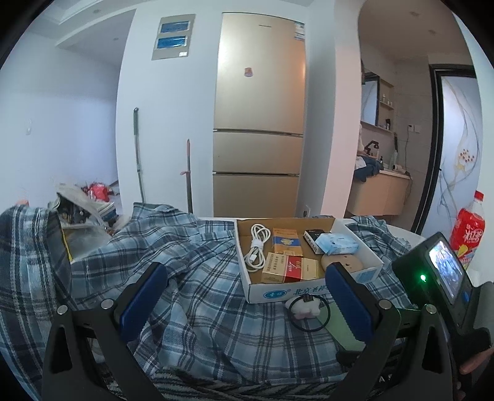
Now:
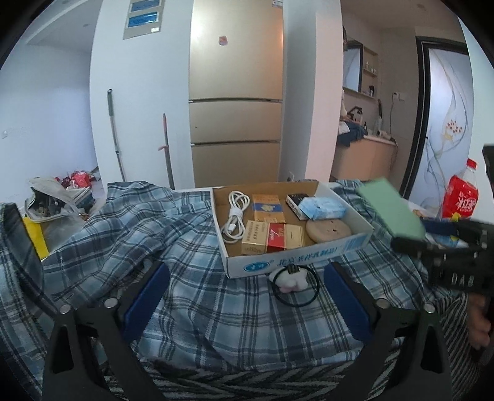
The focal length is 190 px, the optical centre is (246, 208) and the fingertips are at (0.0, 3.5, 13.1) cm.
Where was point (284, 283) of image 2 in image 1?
[298, 310]
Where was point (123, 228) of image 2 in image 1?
[149, 247]
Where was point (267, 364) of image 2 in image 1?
[280, 379]
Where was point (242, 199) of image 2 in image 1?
[263, 232]
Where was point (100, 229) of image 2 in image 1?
[127, 246]
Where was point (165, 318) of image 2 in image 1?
[189, 333]
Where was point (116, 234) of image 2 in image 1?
[141, 253]
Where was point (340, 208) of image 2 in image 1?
[353, 244]
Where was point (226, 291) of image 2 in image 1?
[245, 314]
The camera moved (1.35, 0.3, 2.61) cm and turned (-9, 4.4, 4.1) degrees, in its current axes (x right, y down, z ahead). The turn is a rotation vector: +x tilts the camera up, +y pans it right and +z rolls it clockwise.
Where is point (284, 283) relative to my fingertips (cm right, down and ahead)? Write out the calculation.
Same point in image 1: (298, 310)
Lens distortion: too large to triangulate
Depth by eye: about 19.6 cm
Right of the camera: about 4.1 cm
Down from the camera: about 8.4 cm
Offset = (right, down, depth) - fingertips = (4.1, 8.4, 19.6) - (0.0, 3.5, 13.1) = (4.1, 4.9, 6.5) cm
Between the fingers? no
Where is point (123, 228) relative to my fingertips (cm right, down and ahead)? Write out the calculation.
Same point in image 1: (149, 247)
Lens distortion: too large to triangulate
Depth by eye: about 26.2 cm
Right of the camera: about -20.2 cm
Down from the camera: about 3.3 cm
Offset = (right, down, depth) - fingertips = (-20.2, 3.3, 26.2) - (0.0, 3.5, 13.1) = (-20.2, -0.2, 13.1) cm
Between the fingers? no
